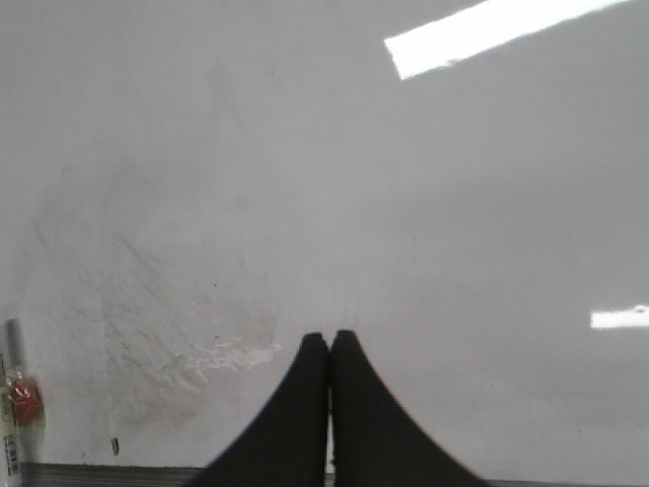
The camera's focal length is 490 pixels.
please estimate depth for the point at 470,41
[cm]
Around 23.6cm.
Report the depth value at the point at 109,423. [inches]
Maybe 12.3in.
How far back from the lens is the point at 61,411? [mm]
It's roughly 330mm from the lens.
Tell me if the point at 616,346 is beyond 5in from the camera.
Yep.
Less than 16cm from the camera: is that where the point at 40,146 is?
Nope.
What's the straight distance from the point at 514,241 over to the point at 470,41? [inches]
Straight line: 3.8in.
